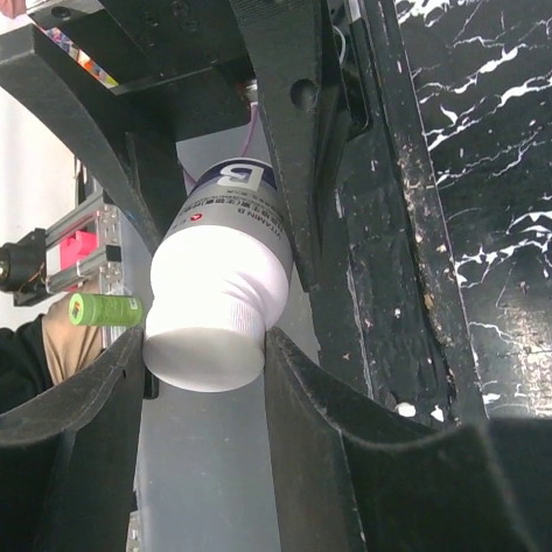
What's the actual width across the white bottle at (222, 266) in centimeters?
Answer:
4.7 cm.
Estimate depth: the white cap at (203, 347). Measure in centimeters.
Answer:
13.6 cm.
